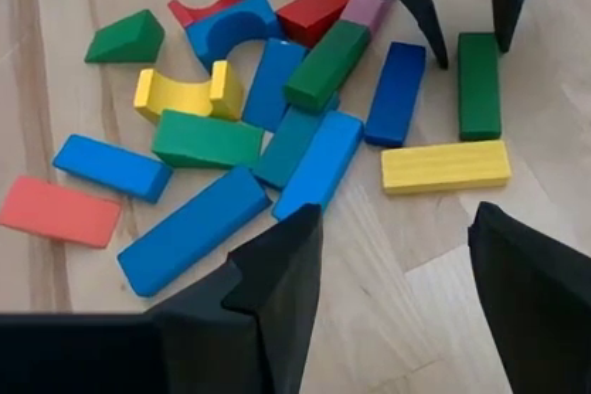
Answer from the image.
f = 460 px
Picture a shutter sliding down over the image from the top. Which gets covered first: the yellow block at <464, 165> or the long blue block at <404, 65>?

The long blue block.

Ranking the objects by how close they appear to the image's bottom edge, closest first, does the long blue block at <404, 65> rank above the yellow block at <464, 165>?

No.

